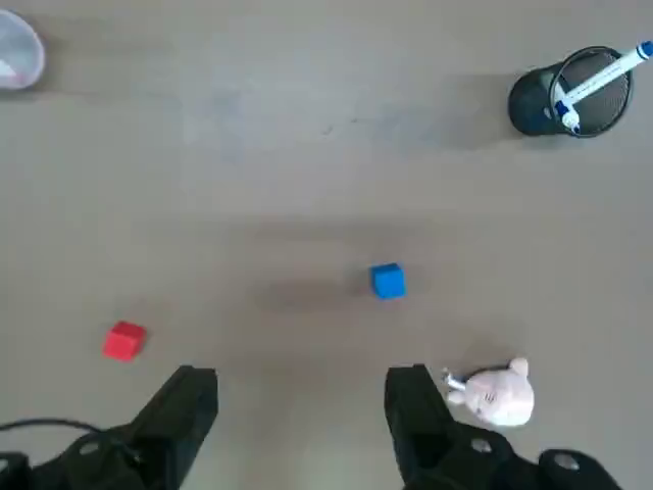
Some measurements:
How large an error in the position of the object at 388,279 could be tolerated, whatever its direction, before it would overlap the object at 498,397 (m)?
0.152
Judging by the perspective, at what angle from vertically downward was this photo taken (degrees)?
13
